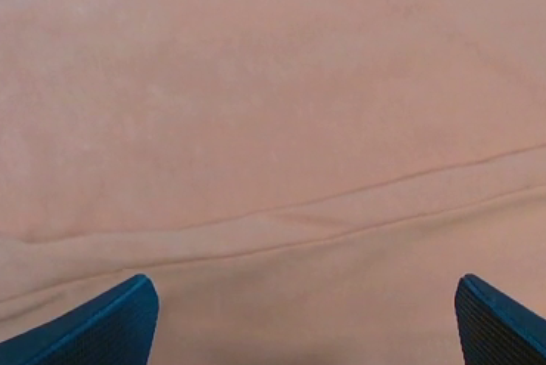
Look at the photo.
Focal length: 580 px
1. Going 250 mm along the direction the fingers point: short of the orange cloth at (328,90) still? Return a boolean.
false
